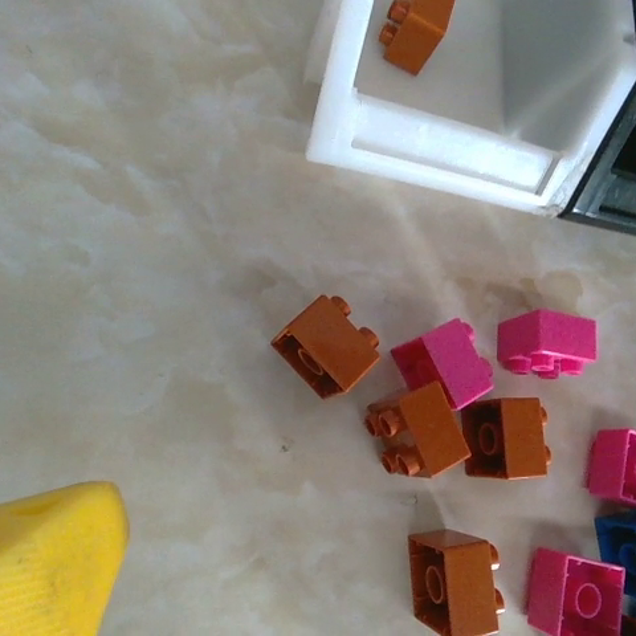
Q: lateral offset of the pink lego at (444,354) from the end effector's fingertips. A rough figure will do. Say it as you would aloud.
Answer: right by two centimetres
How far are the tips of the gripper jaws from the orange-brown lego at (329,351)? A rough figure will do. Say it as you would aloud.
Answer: ten centimetres
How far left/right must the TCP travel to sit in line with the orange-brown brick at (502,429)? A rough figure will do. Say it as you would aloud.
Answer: right by five centimetres
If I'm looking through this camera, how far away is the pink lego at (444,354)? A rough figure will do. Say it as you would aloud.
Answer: twenty centimetres
